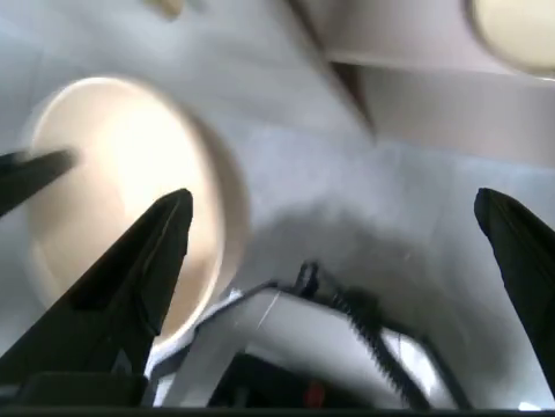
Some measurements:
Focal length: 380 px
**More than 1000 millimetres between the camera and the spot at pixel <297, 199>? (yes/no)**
no

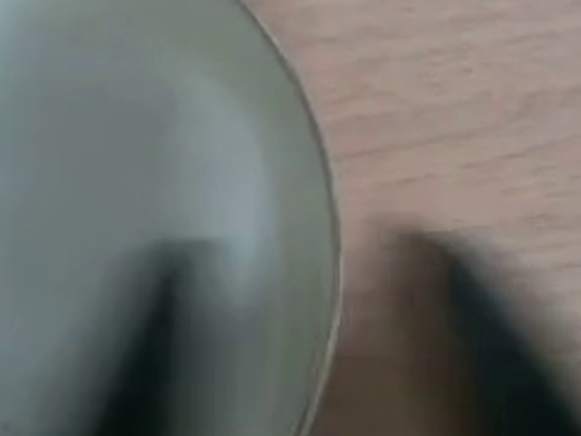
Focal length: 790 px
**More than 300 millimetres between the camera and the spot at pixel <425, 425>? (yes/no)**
no

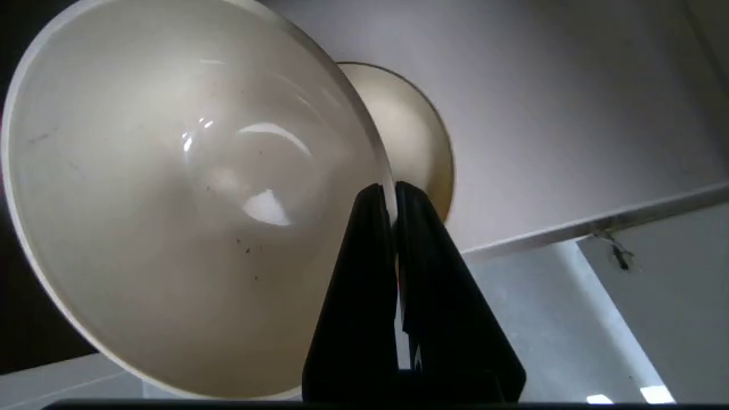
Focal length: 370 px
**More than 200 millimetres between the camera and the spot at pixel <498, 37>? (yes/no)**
yes

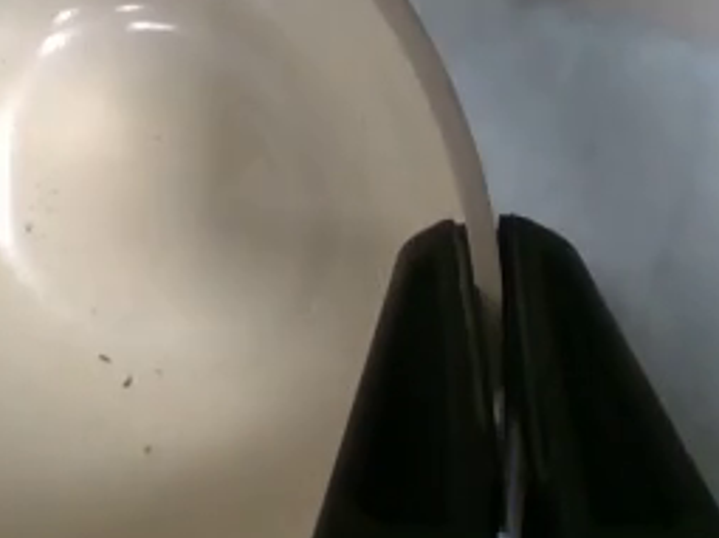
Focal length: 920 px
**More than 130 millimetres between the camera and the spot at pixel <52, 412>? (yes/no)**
yes

